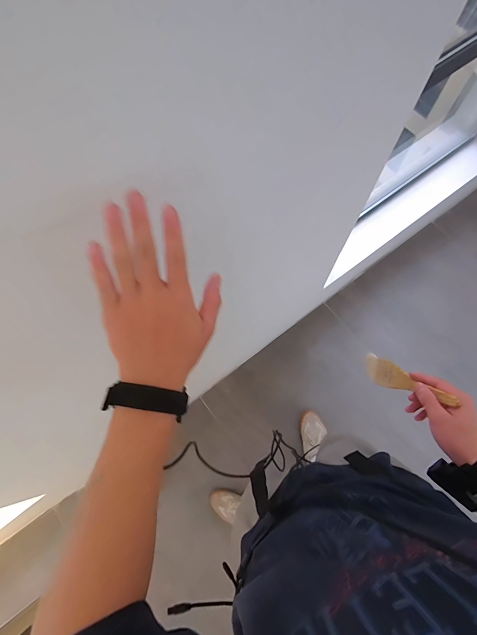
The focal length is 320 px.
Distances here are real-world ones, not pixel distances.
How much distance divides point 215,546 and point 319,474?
3.678 feet

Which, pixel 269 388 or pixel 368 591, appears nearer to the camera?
pixel 368 591

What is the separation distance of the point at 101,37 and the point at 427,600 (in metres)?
1.146

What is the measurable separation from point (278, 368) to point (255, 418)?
26.6cm

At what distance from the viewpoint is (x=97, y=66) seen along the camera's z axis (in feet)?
2.818

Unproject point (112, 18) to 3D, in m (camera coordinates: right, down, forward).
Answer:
(-0.300, -0.714, 0.755)

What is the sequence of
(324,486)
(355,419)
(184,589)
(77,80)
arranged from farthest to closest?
1. (355,419)
2. (184,589)
3. (77,80)
4. (324,486)

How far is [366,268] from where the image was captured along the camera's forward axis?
5.397 feet

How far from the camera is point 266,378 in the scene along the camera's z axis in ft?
5.087

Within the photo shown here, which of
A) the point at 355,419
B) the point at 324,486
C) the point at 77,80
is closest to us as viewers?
the point at 324,486

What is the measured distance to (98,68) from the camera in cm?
86.2

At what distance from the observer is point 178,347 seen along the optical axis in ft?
0.982

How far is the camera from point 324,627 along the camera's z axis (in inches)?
9.32

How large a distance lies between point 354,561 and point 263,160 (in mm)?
1080

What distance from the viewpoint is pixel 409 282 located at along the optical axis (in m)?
1.664

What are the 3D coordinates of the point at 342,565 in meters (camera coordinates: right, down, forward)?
(0.098, 0.234, 0.298)

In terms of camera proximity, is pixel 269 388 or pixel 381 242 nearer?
pixel 269 388

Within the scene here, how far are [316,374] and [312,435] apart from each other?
0.333m

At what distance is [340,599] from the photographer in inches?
10.02

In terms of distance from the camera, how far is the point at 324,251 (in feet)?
4.211

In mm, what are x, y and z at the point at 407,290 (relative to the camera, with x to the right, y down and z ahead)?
(873, -140, 1642)

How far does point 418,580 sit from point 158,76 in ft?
3.728

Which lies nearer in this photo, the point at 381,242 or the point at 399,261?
the point at 399,261
